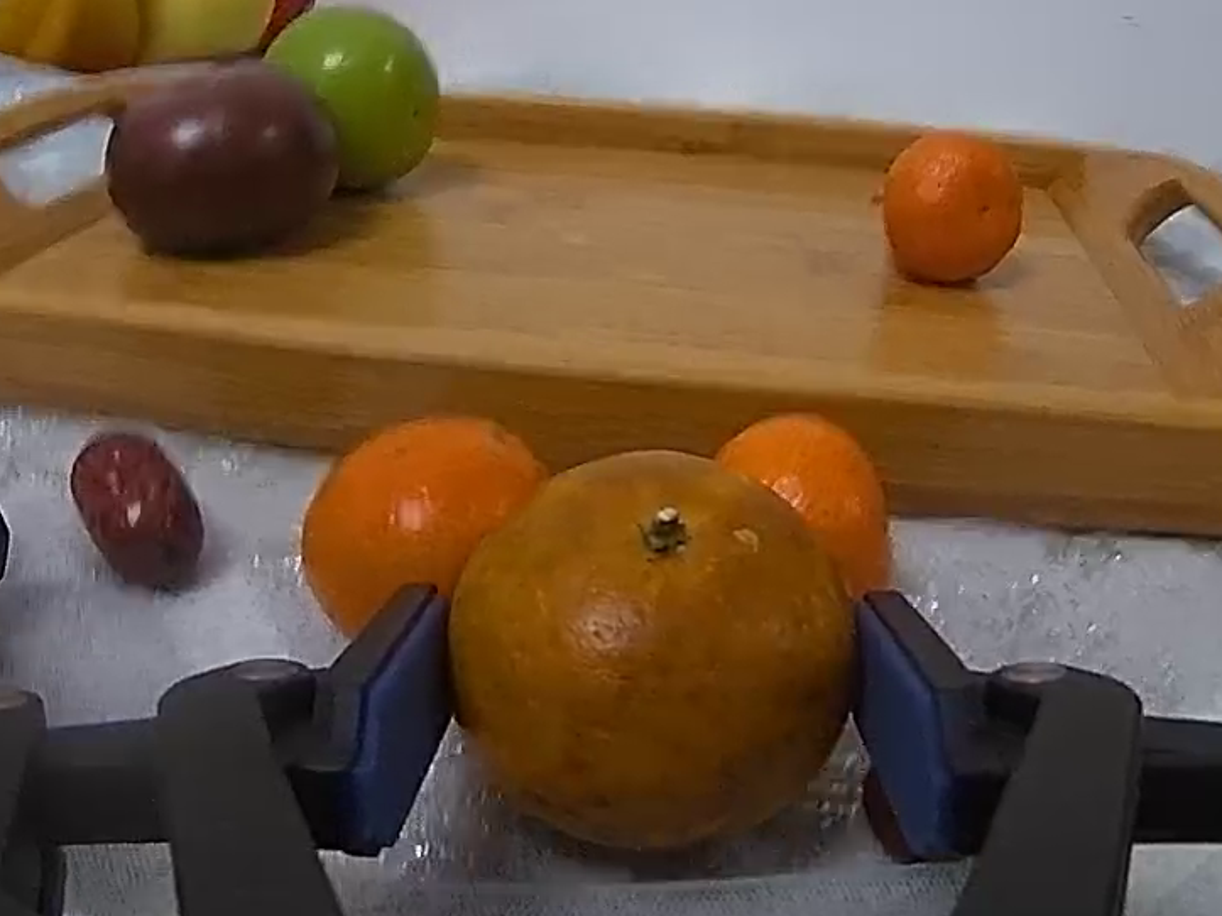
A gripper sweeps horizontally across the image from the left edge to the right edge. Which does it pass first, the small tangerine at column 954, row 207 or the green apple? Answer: the green apple
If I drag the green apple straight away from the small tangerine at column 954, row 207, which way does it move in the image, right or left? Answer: left
